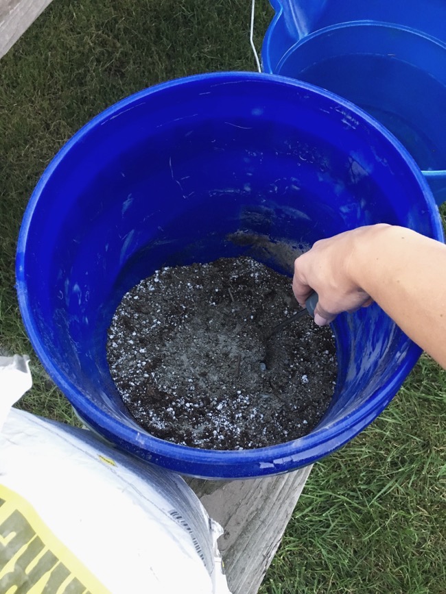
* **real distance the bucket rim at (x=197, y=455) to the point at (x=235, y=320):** 0.257 m.
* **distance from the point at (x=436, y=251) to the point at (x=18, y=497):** 0.297 m.
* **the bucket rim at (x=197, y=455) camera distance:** 0.518 m.
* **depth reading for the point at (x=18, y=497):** 0.495 m.
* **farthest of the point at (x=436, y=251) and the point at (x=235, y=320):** The point at (x=235, y=320).
